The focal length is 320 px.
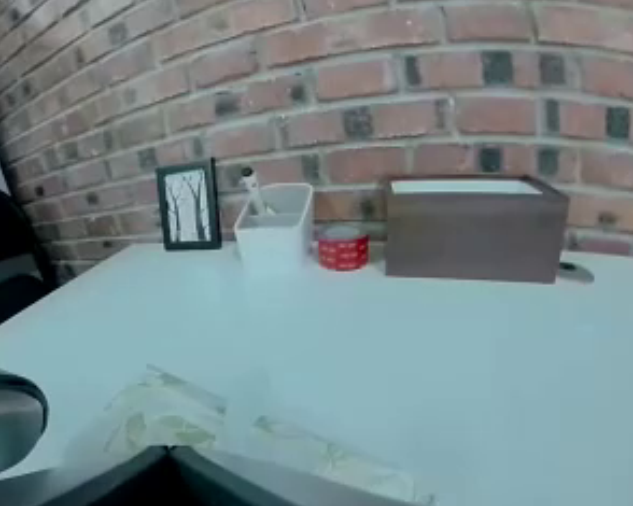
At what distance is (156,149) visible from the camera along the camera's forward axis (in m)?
0.521

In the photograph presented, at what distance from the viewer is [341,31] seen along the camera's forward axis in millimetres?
418

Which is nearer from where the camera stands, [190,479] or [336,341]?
[190,479]

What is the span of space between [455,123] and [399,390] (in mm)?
355

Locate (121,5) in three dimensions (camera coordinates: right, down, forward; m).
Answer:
(-0.279, -0.437, 0.421)

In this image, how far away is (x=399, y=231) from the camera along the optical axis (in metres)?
0.381

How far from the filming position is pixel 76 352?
270mm

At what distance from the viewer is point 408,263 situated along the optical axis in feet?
1.288

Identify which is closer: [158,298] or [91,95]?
[158,298]

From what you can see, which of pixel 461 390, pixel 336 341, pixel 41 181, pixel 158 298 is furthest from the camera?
pixel 41 181

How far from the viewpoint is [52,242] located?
2.146ft

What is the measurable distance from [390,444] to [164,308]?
0.928 feet

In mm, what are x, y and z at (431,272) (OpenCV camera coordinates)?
(131, 20, 390)

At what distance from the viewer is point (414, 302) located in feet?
1.145

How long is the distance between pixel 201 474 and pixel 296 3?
52.2 centimetres

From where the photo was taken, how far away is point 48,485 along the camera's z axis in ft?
0.152

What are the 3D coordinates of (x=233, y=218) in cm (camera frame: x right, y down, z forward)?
(-13.7, -6.1, 54.8)

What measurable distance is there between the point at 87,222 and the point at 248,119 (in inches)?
17.53

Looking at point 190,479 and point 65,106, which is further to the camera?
point 65,106

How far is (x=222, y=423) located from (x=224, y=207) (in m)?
0.452

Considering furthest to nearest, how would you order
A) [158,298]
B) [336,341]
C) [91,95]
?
[91,95] → [158,298] → [336,341]

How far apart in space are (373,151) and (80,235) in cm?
64.5

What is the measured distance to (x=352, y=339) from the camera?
0.975 ft
